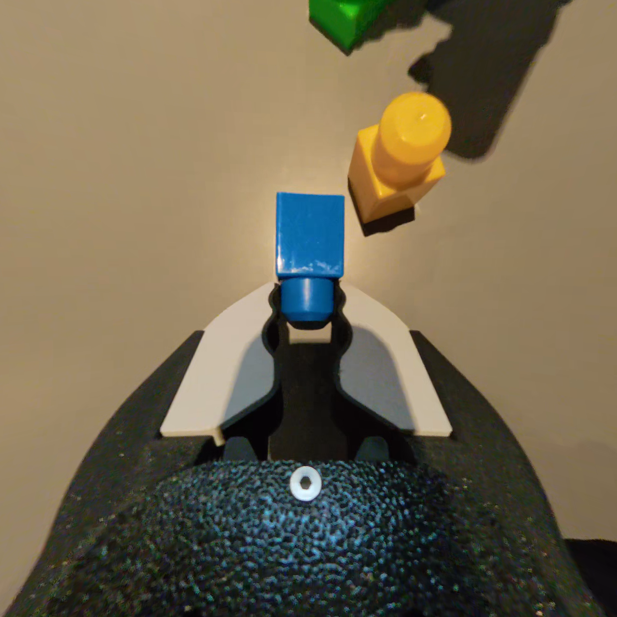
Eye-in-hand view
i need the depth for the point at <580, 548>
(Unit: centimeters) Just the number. 15.4
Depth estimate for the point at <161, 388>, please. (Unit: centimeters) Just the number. 7.2
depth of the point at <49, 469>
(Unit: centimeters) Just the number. 16.3
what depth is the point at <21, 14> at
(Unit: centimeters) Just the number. 15.6
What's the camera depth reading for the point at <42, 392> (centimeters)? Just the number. 16.2
